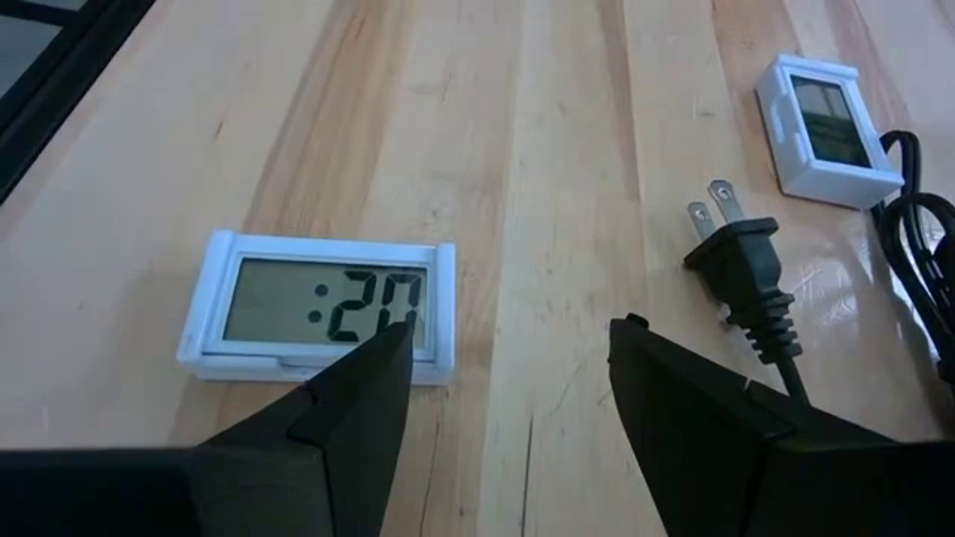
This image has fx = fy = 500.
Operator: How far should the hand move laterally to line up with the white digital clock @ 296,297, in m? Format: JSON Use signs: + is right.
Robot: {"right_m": -0.055}
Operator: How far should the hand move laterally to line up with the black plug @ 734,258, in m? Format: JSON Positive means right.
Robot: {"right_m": 0.063}
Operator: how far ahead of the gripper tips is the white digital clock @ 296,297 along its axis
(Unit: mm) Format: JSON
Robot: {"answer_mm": 15}
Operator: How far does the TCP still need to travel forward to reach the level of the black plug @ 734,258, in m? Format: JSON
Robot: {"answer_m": 0.036}
